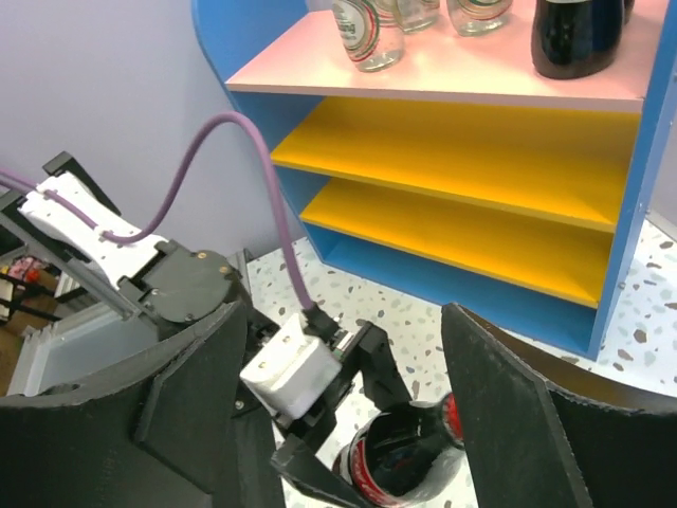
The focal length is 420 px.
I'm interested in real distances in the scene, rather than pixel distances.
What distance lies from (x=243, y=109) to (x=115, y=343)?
613mm

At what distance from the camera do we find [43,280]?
88.12 inches

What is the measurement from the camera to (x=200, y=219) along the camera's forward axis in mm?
880

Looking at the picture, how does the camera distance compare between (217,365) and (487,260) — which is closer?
(217,365)

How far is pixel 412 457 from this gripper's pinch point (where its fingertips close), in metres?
0.131

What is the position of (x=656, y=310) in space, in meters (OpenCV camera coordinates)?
(0.443, 0.072, 0.588)

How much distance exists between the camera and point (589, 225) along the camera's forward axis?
39.9cm

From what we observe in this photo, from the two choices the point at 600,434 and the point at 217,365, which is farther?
the point at 217,365

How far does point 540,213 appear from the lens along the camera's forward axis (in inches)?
16.74

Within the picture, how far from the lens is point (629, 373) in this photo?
0.550m

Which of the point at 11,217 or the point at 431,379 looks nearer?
the point at 11,217

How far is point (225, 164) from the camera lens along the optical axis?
2.646 ft

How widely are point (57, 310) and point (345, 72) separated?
7.765ft

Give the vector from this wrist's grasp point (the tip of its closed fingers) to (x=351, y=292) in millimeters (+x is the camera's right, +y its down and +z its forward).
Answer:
(11, 43, 640)

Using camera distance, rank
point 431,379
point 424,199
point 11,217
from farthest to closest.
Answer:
point 424,199, point 431,379, point 11,217

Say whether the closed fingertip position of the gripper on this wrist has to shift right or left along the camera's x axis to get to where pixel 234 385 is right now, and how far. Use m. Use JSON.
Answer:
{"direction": "left", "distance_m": 0.034}

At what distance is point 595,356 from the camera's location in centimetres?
56.5

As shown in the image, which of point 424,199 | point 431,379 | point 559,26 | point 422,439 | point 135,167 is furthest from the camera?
point 135,167

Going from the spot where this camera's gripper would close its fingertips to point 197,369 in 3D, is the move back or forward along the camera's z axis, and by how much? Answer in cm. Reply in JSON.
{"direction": "back", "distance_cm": 5.0}

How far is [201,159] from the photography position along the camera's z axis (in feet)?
2.579

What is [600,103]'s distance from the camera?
0.308 metres

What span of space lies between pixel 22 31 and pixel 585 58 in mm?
715

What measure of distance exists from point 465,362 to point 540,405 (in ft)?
0.146

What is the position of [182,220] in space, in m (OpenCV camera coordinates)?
(-0.345, -0.083, 0.871)

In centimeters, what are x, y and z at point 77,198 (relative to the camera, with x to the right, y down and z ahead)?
(-27.9, -6.4, 42.7)

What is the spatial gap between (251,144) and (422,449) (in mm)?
688

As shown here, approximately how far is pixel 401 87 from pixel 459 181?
0.135 m
